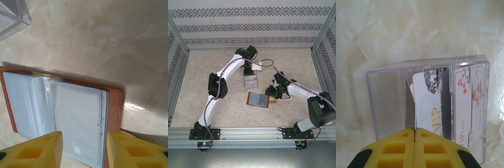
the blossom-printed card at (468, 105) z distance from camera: 14.3 centimeters
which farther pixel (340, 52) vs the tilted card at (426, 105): Pixel (340, 52)
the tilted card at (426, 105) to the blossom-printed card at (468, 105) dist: 4.6 centimeters
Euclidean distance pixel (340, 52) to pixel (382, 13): 7.1 centimeters
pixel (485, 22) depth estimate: 15.1 centimeters
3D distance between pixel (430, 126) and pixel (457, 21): 11.6 centimeters
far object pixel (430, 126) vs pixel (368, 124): Pixel (368, 124)
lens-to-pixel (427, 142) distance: 7.1 centimeters
